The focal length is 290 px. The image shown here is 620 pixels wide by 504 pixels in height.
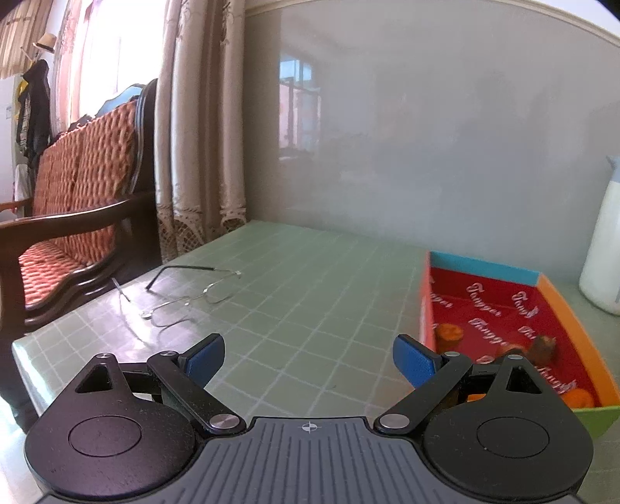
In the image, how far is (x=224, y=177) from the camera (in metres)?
0.59

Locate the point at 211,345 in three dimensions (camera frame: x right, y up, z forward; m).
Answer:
(-0.041, -0.033, 0.115)

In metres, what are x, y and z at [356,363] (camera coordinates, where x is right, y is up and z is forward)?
(0.041, -0.082, 0.240)

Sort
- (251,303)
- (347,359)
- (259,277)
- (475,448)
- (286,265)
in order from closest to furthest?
(475,448) → (347,359) → (251,303) → (259,277) → (286,265)

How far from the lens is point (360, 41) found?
1.408 feet

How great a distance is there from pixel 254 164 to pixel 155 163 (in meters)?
0.23

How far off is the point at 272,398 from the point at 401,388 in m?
0.10

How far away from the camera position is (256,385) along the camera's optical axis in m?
0.21

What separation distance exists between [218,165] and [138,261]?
326mm

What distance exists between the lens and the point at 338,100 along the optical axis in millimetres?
499

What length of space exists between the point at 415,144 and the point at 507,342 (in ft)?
1.23

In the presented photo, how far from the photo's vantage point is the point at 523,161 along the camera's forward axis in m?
0.38

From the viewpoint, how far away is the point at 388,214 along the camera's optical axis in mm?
539

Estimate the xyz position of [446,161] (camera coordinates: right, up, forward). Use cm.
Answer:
(24.8, 19.3, 45.3)

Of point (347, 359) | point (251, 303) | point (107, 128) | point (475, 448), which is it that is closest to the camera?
point (475, 448)

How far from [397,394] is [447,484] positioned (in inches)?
7.13

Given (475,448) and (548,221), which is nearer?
(475,448)

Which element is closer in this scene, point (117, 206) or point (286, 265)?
point (286, 265)

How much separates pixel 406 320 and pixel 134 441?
292 millimetres

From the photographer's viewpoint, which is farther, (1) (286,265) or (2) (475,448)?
(1) (286,265)

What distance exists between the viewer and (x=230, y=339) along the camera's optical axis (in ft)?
0.85

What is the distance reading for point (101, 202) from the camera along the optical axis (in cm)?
66.4

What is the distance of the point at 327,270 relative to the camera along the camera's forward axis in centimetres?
40.9
